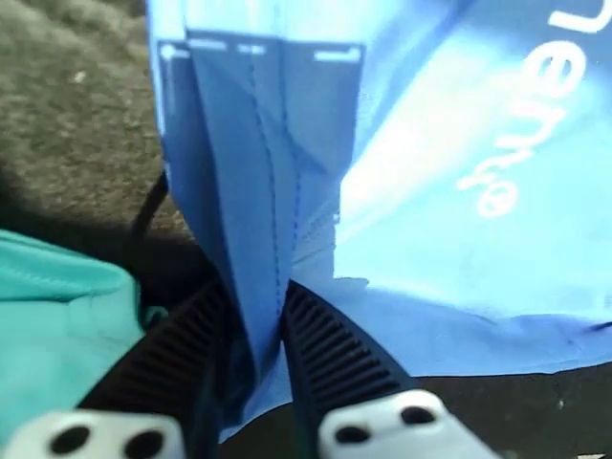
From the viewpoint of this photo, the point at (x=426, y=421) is 8 cm away.
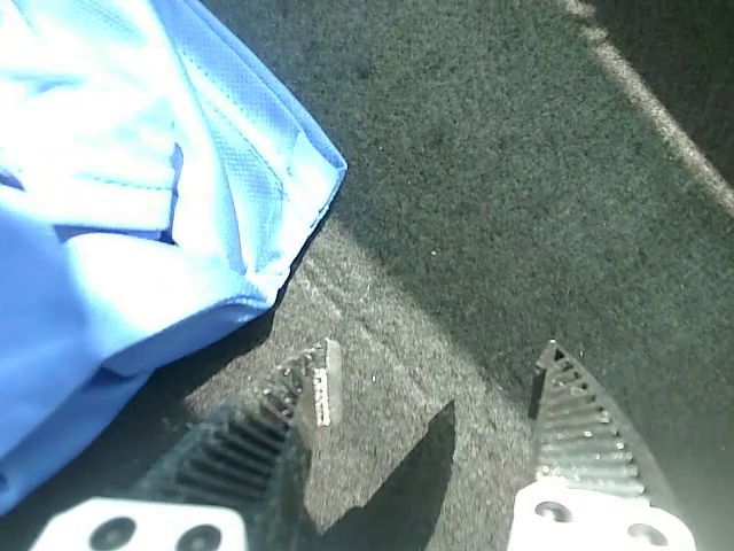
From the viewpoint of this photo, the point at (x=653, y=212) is 19 cm away.
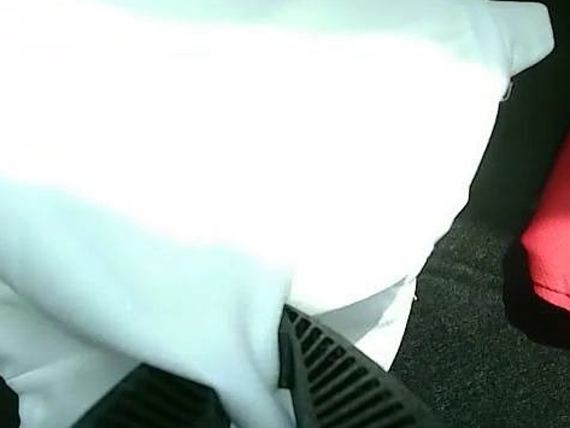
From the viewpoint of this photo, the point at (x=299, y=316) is 12 cm away.
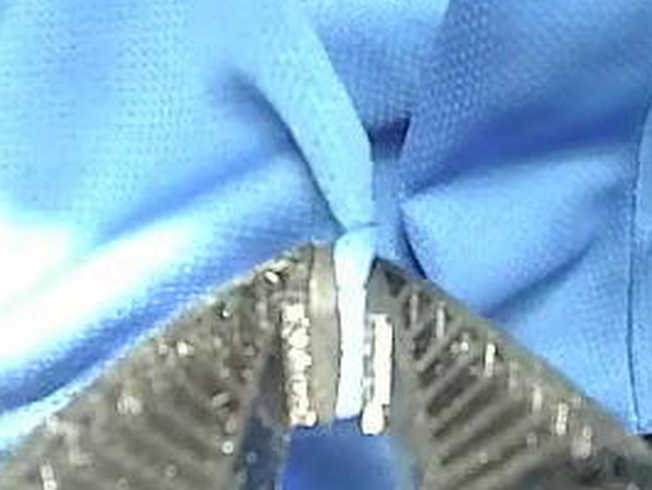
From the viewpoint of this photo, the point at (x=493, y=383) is 11 cm away.
